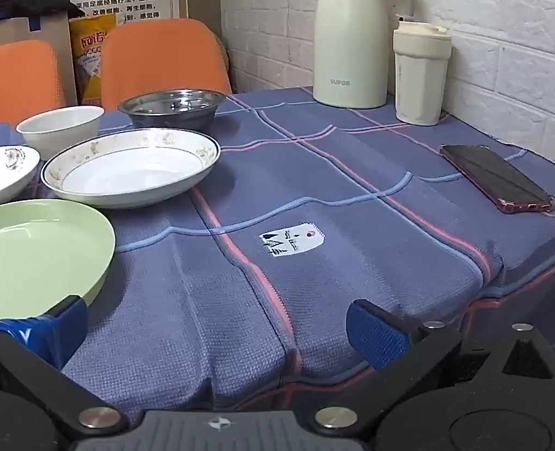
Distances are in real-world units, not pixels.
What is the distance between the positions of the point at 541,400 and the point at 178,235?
10.55 inches

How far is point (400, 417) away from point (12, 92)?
1142mm

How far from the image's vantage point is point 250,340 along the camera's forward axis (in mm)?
207

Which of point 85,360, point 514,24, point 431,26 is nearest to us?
point 85,360

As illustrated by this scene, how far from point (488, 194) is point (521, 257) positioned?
99mm

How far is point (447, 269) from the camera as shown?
26.6cm

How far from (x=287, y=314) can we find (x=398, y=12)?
0.607 metres

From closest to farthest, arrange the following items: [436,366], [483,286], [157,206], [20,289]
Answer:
[436,366] → [20,289] → [483,286] → [157,206]

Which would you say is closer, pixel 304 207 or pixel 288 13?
pixel 304 207

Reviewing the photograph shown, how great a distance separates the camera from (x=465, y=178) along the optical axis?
402 mm

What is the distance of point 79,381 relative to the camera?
17.7 cm

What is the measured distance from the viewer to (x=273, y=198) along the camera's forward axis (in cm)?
35.6

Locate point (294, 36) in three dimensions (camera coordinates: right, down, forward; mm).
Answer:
(55, -492, 977)

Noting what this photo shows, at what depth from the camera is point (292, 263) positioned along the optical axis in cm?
27.1

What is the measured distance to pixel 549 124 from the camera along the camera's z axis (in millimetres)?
429

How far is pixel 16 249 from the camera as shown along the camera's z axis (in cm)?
27.0

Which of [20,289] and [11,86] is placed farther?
[11,86]

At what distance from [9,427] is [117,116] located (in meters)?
0.637

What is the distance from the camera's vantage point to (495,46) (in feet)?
1.550

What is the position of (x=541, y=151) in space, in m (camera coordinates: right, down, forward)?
(0.358, -0.090, 0.450)

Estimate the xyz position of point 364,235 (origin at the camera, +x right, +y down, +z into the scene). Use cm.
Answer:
(6.6, 0.8, 30.5)

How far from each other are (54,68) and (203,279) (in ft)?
3.101

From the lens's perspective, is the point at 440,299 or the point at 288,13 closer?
the point at 440,299
